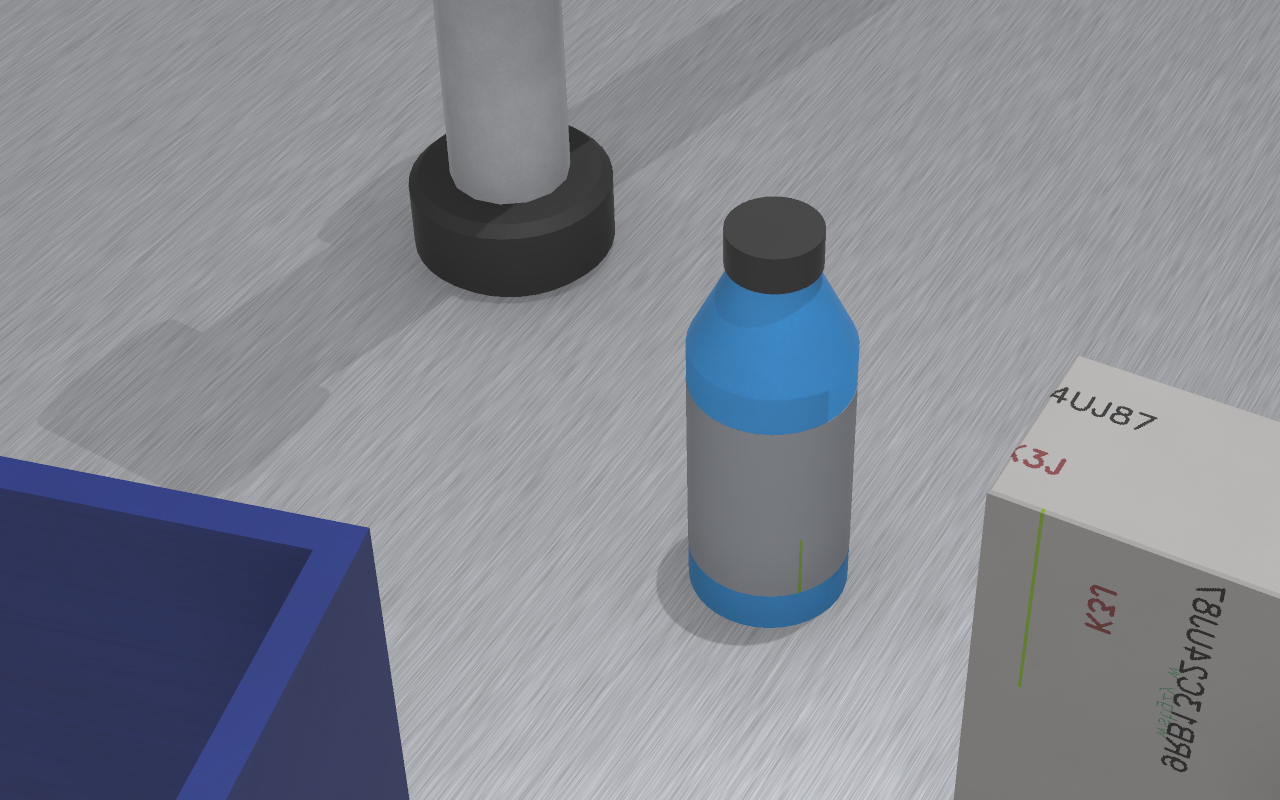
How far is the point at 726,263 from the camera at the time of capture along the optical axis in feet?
2.187

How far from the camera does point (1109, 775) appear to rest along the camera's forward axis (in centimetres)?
61.1

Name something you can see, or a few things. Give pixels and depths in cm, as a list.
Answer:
- bottle (771,423): 68.0 cm

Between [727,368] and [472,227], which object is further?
[472,227]

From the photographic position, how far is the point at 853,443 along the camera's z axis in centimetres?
71.2

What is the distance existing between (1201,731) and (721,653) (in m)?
0.191

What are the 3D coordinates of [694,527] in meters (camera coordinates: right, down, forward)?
(0.018, 0.041, 0.732)

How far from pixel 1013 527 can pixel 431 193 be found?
354mm

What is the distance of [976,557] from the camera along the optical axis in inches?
29.98

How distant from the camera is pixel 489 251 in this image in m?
0.851

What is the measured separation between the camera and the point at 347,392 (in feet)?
2.727

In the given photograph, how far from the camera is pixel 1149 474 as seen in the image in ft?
1.877

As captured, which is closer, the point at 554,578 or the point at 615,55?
the point at 554,578

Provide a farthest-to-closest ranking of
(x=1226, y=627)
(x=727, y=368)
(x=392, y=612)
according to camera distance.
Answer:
(x=392, y=612) > (x=727, y=368) > (x=1226, y=627)

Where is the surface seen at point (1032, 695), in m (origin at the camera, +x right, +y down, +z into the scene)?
(0.105, 0.079, 0.607)

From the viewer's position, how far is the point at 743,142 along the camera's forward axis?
3.087ft

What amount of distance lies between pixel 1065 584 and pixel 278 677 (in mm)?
224

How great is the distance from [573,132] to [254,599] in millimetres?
438
